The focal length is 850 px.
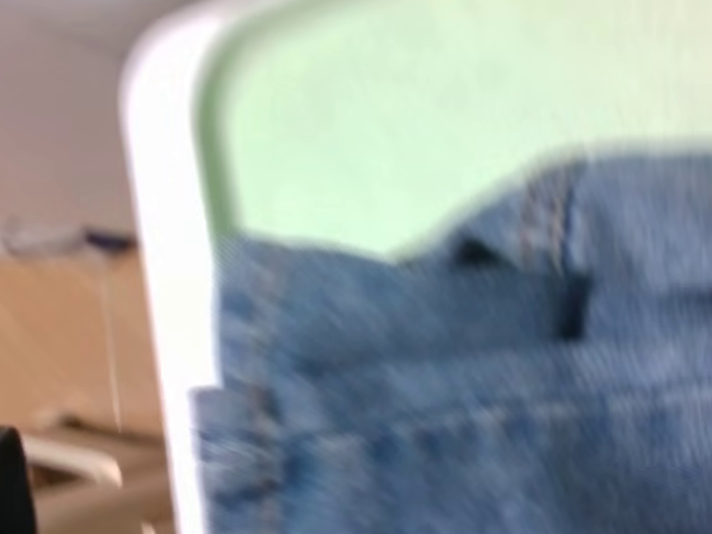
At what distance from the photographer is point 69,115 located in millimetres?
388

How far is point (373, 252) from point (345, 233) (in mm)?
11

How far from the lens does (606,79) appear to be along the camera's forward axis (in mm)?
225

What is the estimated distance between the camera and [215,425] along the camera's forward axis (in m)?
0.198

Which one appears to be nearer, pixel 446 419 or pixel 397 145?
pixel 446 419

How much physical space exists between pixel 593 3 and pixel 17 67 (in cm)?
22.7

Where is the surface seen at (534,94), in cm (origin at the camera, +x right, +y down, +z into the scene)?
(4.9, -4.7, 23.4)

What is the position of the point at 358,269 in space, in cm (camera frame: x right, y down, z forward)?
(0.0, 0.1, 19.0)

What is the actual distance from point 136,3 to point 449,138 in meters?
0.131

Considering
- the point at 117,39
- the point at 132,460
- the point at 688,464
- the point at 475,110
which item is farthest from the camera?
the point at 132,460

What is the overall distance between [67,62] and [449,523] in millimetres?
243

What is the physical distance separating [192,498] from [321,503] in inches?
3.48

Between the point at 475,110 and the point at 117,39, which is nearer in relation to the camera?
the point at 475,110

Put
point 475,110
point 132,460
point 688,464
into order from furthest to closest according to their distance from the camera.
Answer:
point 132,460, point 475,110, point 688,464

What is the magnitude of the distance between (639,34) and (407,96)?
65 mm

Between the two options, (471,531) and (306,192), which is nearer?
(471,531)

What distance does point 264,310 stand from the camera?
0.645ft

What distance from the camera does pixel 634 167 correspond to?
179 millimetres

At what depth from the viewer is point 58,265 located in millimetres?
1314

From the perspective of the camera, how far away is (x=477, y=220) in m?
0.183

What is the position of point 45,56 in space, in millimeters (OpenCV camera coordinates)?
(-121, -82, 333)

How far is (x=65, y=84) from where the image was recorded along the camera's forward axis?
35.8 cm

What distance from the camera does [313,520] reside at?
201 mm
